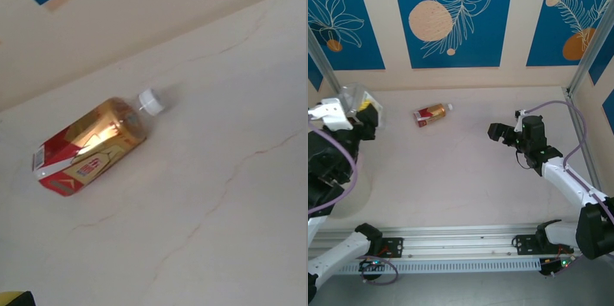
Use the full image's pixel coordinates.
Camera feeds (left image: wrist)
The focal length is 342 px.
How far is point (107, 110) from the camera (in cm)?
39.6
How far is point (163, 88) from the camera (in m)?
0.463
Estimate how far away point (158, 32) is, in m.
0.513
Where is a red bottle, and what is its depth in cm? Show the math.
Pixel: (92, 149)
Edges: (39, 181), (158, 98)
Span in the image = √((158 − 39)² + (181 − 98)²) = 145 px
Actual span ≈ 18.0 cm
Depth = focal length × actual span / span in the image = 342 × 18.0 / 145 = 42.5 cm
